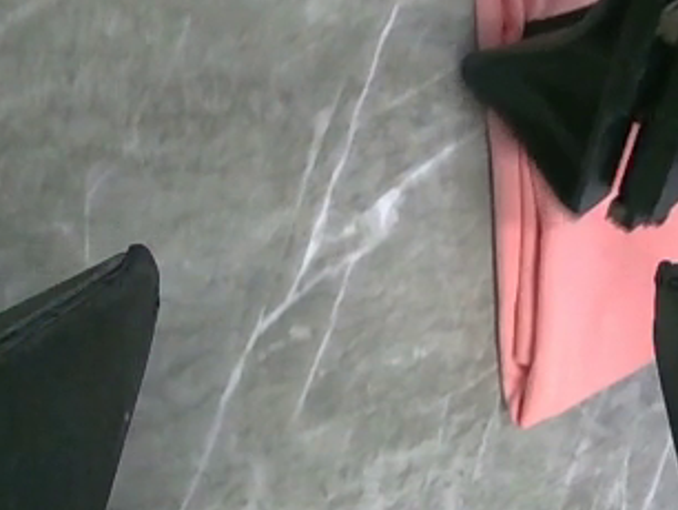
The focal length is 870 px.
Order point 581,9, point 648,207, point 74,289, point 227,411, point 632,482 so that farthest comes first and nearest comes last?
point 632,482 > point 581,9 > point 227,411 > point 648,207 > point 74,289

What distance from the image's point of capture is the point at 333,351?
31.9 cm

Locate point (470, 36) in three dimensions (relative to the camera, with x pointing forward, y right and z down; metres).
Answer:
(0.337, 0.053, -0.087)

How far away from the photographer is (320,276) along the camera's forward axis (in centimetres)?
31.0

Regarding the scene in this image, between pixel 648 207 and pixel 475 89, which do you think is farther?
pixel 475 89

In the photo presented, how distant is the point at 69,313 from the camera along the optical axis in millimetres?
121

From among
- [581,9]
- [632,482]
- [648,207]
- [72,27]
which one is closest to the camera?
[72,27]

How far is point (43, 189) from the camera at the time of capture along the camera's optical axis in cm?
24.7

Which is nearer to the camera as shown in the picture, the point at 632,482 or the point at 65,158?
the point at 65,158

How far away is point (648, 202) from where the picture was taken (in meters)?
0.268

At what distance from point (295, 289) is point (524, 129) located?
0.329 feet

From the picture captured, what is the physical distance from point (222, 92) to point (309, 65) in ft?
0.112

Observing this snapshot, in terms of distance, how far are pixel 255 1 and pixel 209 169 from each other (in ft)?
0.184

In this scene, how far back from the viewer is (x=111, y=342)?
13.5 centimetres

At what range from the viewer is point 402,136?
323 millimetres

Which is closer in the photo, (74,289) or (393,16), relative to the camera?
(74,289)

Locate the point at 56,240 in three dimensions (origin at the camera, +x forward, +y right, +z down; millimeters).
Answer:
(251, -78, -5)

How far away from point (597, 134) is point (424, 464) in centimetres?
16.0

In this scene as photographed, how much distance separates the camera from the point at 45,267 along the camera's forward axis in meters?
0.251

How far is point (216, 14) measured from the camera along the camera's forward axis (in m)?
0.269

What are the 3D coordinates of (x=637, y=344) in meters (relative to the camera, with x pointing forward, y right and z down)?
(0.414, 0.145, 0.044)

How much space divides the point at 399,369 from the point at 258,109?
0.119 metres
